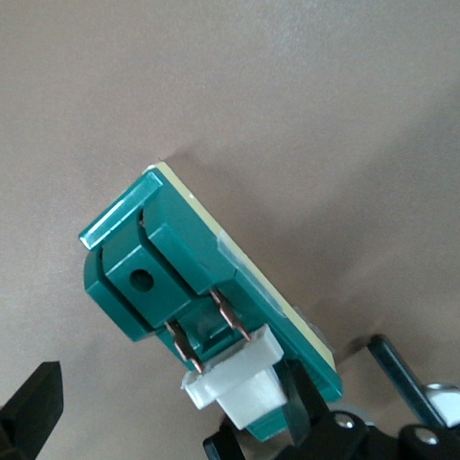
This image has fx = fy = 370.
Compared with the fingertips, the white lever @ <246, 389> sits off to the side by 3 cm to the right.
